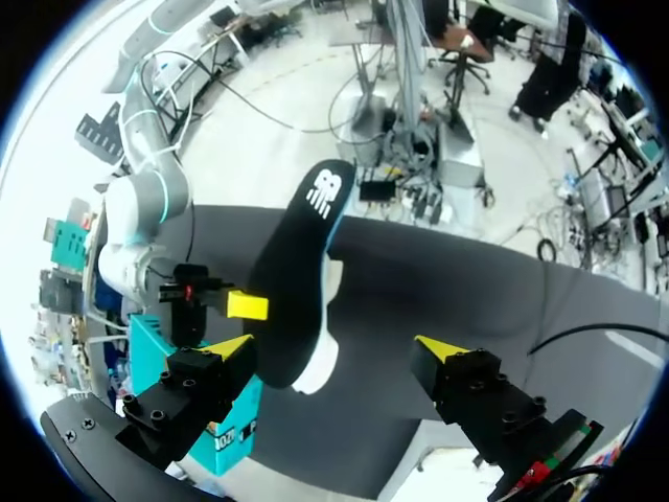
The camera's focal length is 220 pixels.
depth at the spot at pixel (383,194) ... 1.133 m.
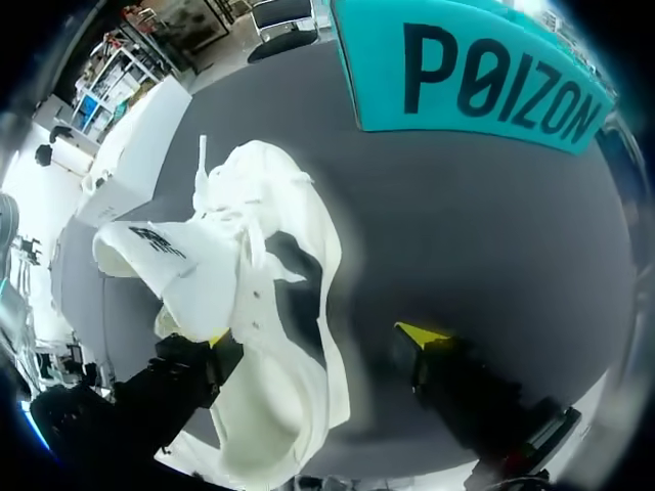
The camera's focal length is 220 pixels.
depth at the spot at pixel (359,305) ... 0.180 m.
